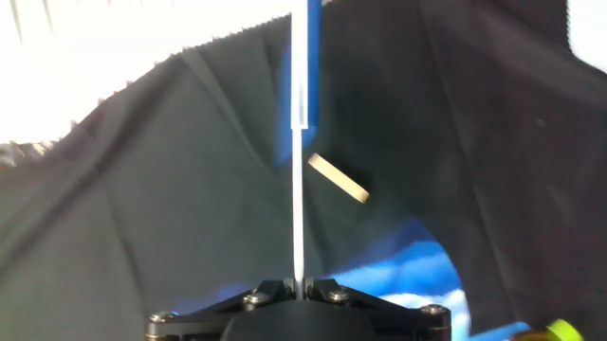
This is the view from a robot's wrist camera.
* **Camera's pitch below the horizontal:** 89 deg
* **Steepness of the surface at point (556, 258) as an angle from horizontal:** 1 deg
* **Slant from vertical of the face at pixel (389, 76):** 90 deg
